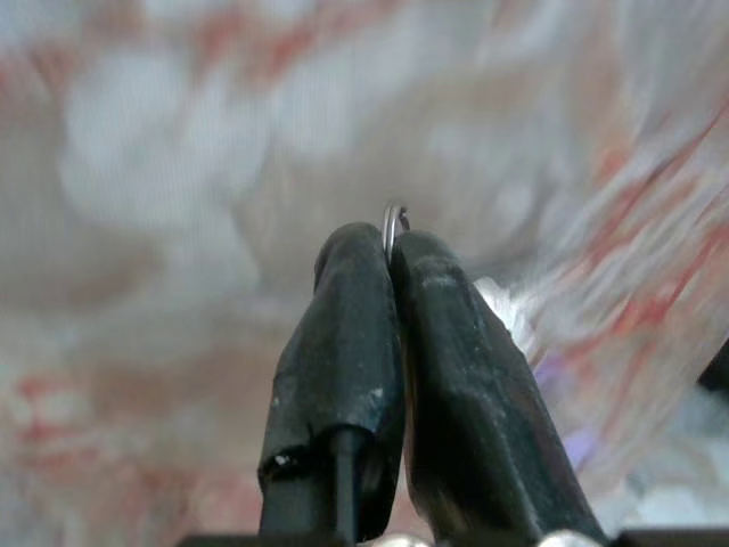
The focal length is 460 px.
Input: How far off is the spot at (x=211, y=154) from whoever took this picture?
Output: approximately 13.4 cm
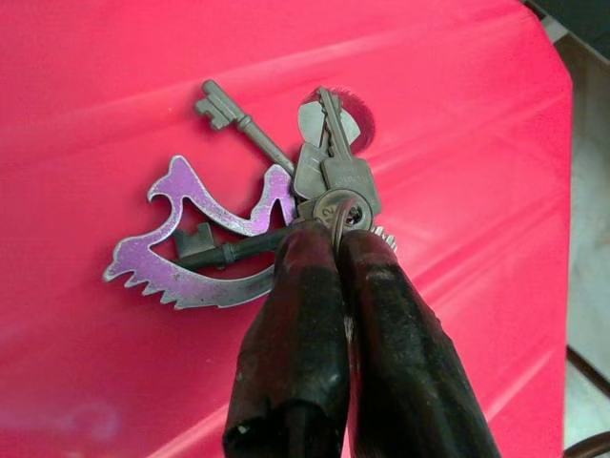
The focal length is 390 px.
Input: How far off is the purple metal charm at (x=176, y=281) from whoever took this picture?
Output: approximately 10.5 cm
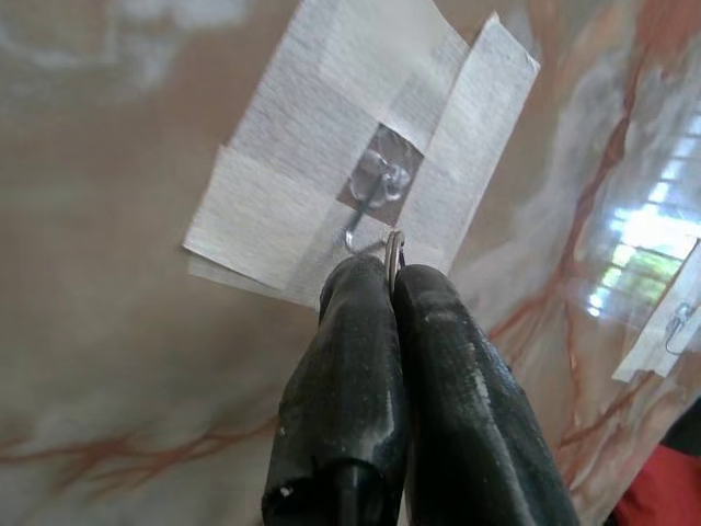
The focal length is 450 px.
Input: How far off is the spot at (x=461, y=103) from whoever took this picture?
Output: approximately 13.2 cm
